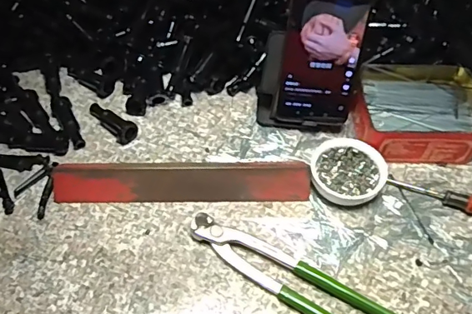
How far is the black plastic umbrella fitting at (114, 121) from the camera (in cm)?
54.8
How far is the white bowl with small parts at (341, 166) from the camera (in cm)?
48.9
